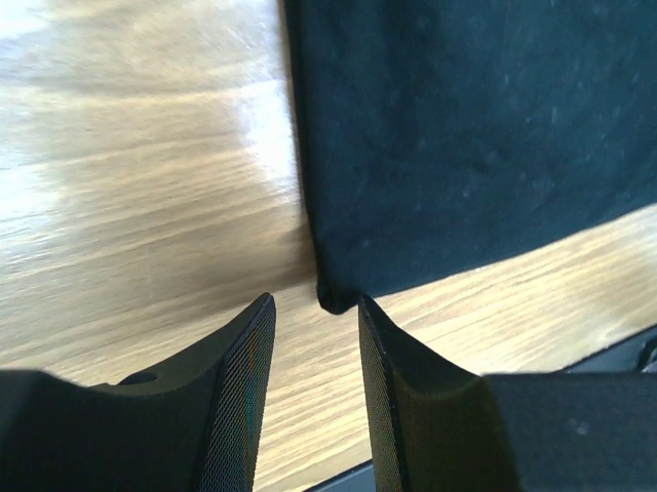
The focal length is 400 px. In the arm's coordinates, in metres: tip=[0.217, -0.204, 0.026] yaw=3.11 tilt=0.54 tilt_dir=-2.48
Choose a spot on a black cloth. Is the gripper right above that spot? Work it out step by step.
Black cloth: at (475, 132)
Going straight down, the gripper lands at: (300, 281)
Gap right in the image: about 0.069 m
Gap up in the image: about 0.054 m
Image right, in the arm's axes = (cos(yaw), sin(yaw)) = (cos(3.11), sin(3.11)) = (-1.000, 0.032)
Image up, in the arm's axes = (-sin(yaw), cos(yaw)) = (-0.032, -1.000)
Move = gap right * image right + gap up * image up = 0.069 * (-1.000, 0.032) + 0.054 * (-0.032, -1.000) = (-0.071, -0.052) m
New position = tip + move = (0.217, -0.204) + (-0.071, -0.052) = (0.146, -0.256) m
Distance to move = sqrt((-0.071)^2 + (-0.052)^2) = 0.088 m
Lined up (within 0.02 m)? 0.088 >= 0.02, so no
